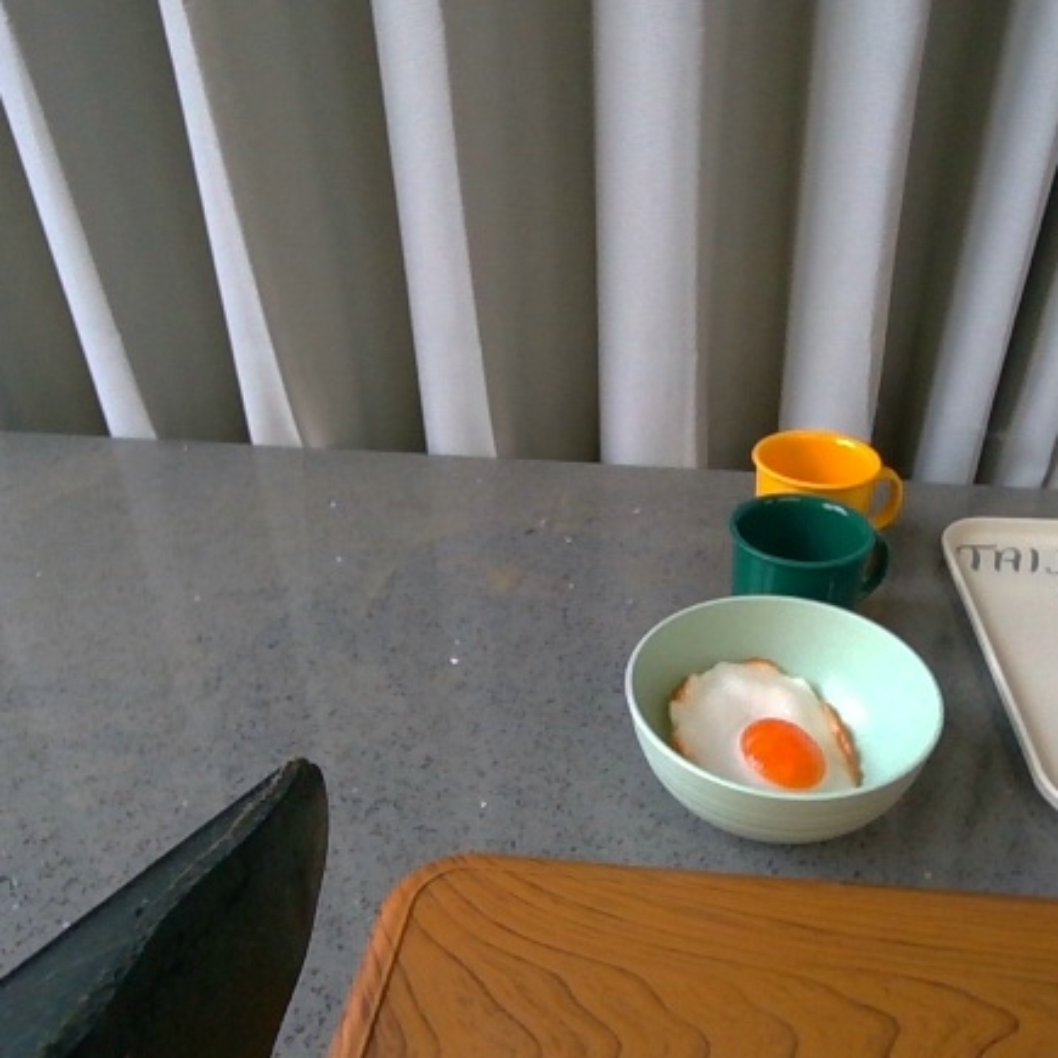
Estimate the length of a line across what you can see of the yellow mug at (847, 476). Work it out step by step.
True size ~ 9.8 cm
Edges: (752, 451), (903, 491)
Size in the image = sqrt((903 - 752)**2 + (491 - 451)**2) = 156 px
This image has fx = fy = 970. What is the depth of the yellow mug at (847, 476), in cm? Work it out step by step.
Depth = focal length * true size / size in the image = 970 * 9.8 / 156 = 60.9 cm
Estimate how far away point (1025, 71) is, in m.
0.535
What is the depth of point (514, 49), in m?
0.578
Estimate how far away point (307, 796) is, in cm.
9.4
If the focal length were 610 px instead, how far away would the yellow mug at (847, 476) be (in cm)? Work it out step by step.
Depth = focal length * true size / size in the image = 610 * 9.8 / 156 = 38.3 cm
